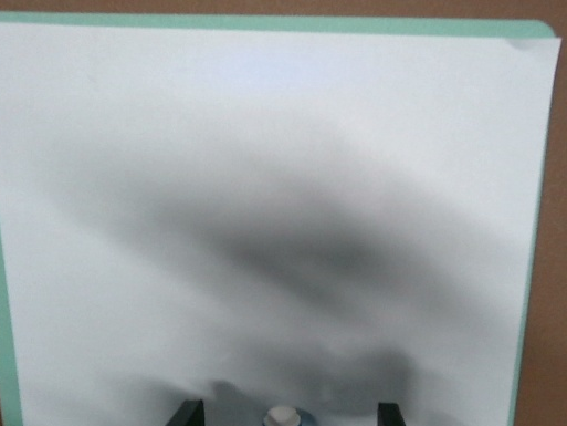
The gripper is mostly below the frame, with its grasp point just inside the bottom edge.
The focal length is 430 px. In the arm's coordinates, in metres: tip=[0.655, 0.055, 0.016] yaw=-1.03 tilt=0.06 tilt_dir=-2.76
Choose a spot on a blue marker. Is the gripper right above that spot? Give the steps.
Blue marker: pixel (281, 423)
Spot straight below the gripper: (296, 403)
Gap right in the picture: about -0.005 m
Gap up in the picture: about -0.005 m
Picture right, in the arm's axes = (cos(yaw), sin(yaw)) = (cos(-1.03), sin(-1.03)) = (0.515, -0.857)
Picture up, in the arm's axes = (-sin(yaw), cos(yaw)) = (0.857, 0.515)
Move = gap right * picture right + gap up * picture up = -0.005 * (0.515, -0.857) + (-0.005) * (0.857, 0.515) = (-0.007, 0.002) m
New position = tip + move = (0.655, 0.055) + (-0.007, 0.002) = (0.648, 0.057) m
Length of the move = sqrt((-0.007)^2 + 0.002^2) = 0.007 m
Lined up (within 0.02 m)? 0.007 < 0.02, so yes
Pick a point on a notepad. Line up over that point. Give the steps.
Notepad: pixel (247, 215)
Spot straight below the gripper: (296, 403)
Gap right in the picture: about -0.017 m
Gap up in the picture: about 0.078 m
Picture right, in the arm's axes = (cos(yaw), sin(yaw)) = (cos(-1.03), sin(-1.03)) = (0.515, -0.857)
Picture up, in the arm's axes = (-sin(yaw), cos(yaw)) = (0.857, 0.515)
Move = gap right * picture right + gap up * picture up = -0.017 * (0.515, -0.857) + 0.078 * (0.857, 0.515) = (0.058, 0.055) m
New position = tip + move = (0.655, 0.055) + (0.058, 0.055) = (0.713, 0.110) m
Length of the move = sqrt(0.058^2 + 0.055^2) = 0.080 m
Lined up before the move (within 0.02 m)? 0.080 >= 0.02, so no
